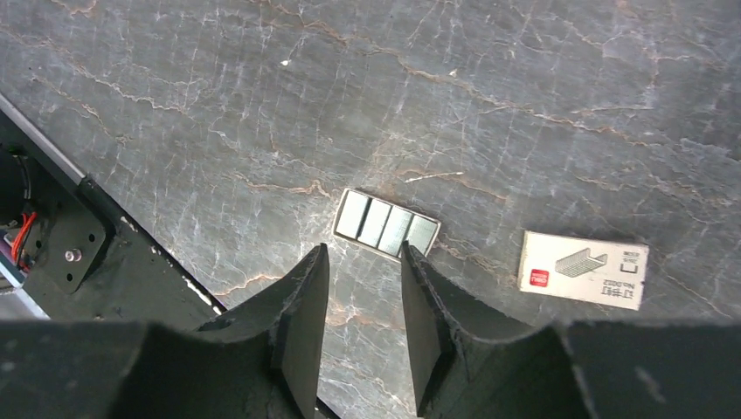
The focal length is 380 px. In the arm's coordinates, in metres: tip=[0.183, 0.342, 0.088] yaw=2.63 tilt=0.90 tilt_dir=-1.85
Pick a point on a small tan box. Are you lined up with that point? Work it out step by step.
Small tan box: at (582, 270)
Going straight down, the gripper lands at: (400, 237)
Error right in the image ≈ 0.092 m
Error up in the image ≈ -0.013 m
Image right, in the arm's axes = (cos(yaw), sin(yaw)) = (cos(2.63), sin(2.63)) = (-0.872, 0.490)
Image up, in the arm's axes = (-sin(yaw), cos(yaw)) = (-0.490, -0.872)
Move = error right · image right + error up · image up = 0.092 · (-0.872, 0.490) + (-0.013) · (-0.490, -0.872) = (-0.074, 0.056) m
New position = tip + move = (0.183, 0.342) + (-0.074, 0.056) = (0.109, 0.398) m
Length of the move = √((-0.074)² + 0.056²) = 0.093 m
Lined up (within 0.02 m)? 0.093 ≥ 0.02, so no
